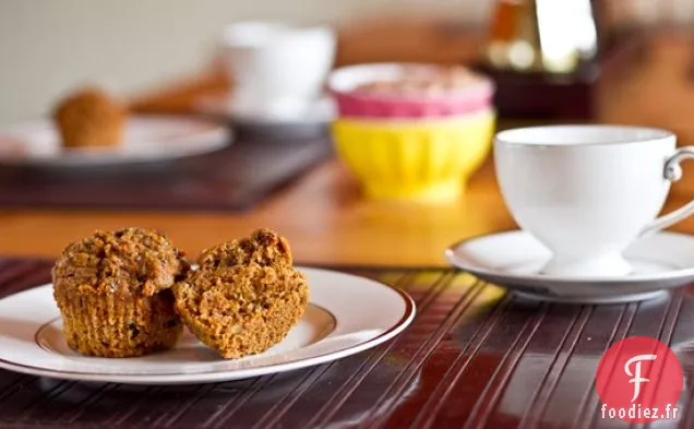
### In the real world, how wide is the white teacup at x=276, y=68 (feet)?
0.3 feet

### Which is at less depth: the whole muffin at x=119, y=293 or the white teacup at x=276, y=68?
The whole muffin

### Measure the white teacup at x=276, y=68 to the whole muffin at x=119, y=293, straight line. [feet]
2.3 feet

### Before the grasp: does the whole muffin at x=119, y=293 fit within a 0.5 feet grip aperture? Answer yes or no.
Yes

